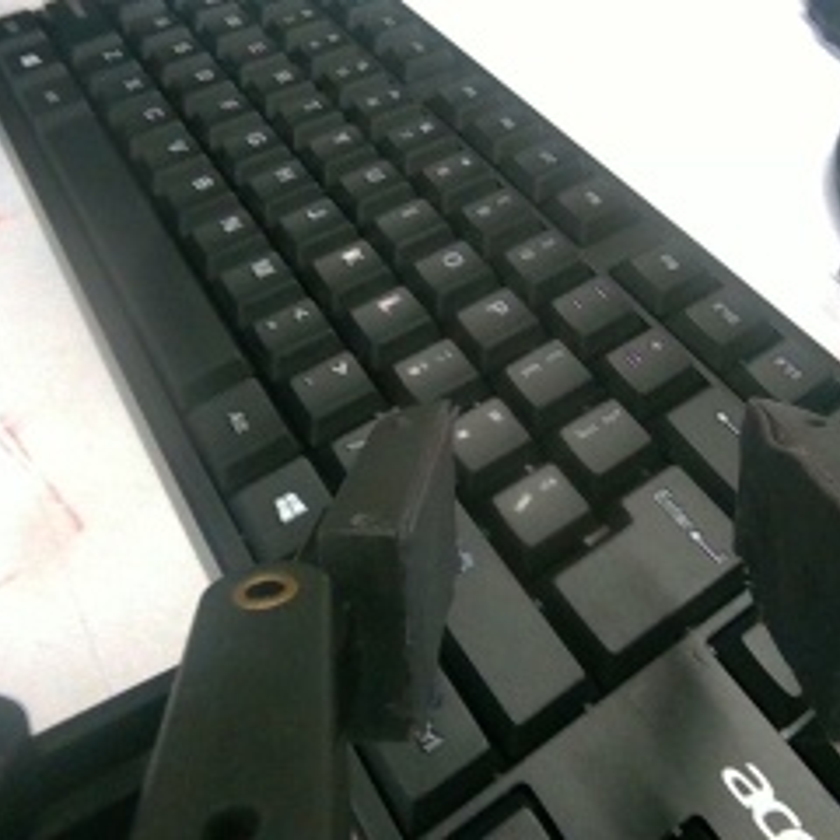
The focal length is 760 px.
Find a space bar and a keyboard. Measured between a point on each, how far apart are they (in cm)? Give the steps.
Space bar: at (201, 362), depth ≈ 16.2 cm
Keyboard: at (355, 246), depth ≈ 17.9 cm
Difference across the image ≈ 4.1 cm
Depth difference = 17.9 − 16.2 = 1.7 cm
Distance = √(difference across the image² + depth difference²) = √(4.1² + 1.7²) = 4.4 cm
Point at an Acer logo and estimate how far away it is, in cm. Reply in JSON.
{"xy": [750, 789], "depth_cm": 11.7}
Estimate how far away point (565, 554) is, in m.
0.139
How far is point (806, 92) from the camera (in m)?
0.259
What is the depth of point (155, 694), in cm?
6.7
